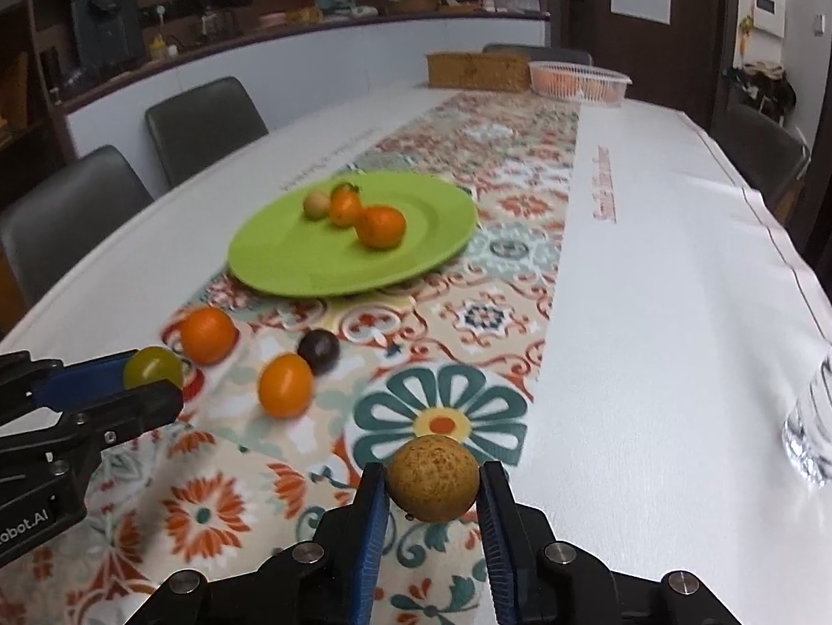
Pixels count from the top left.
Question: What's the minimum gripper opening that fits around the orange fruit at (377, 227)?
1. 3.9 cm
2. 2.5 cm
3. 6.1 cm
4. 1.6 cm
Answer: 1

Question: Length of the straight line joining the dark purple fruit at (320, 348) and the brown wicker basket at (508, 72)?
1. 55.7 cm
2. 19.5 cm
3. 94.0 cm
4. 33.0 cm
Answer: 3

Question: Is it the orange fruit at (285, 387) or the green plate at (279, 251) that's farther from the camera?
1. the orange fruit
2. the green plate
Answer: 2

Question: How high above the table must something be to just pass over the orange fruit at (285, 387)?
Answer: 2.7 cm

